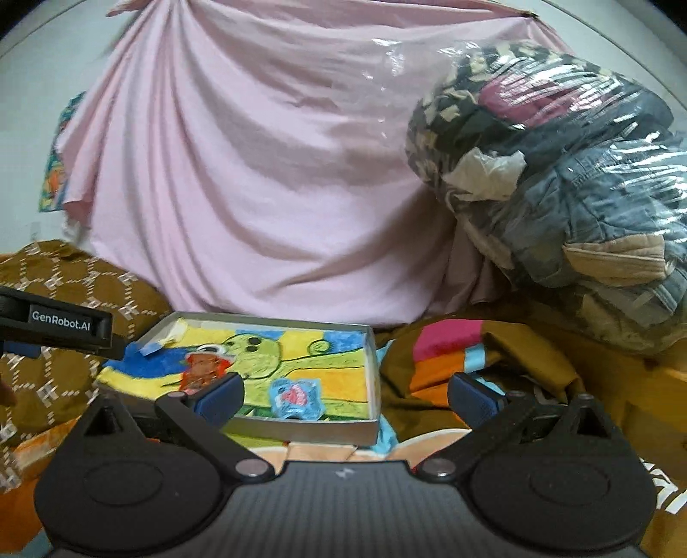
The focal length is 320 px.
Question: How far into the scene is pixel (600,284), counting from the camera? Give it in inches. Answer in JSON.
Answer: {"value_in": 10.0}

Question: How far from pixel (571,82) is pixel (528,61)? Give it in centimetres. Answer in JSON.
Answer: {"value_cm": 6.1}

